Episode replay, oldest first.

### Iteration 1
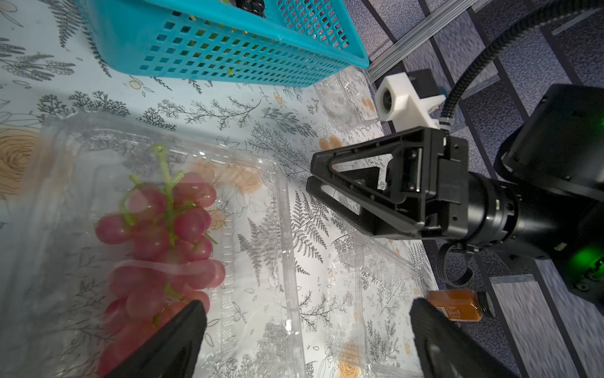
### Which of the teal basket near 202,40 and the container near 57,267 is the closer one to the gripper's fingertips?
container


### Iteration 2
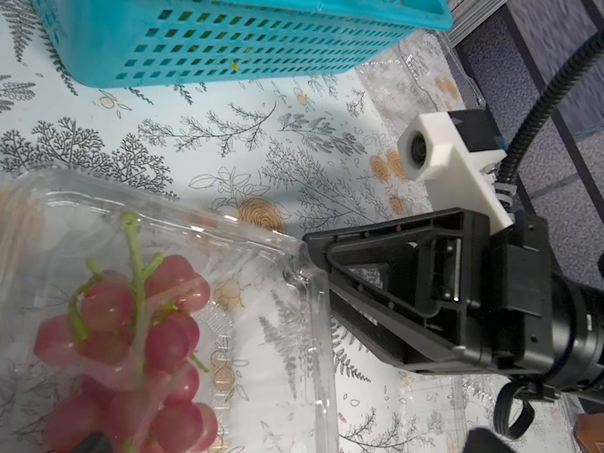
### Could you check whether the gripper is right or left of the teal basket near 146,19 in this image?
right

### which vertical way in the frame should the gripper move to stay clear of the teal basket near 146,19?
down

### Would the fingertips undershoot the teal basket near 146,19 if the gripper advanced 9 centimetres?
Yep

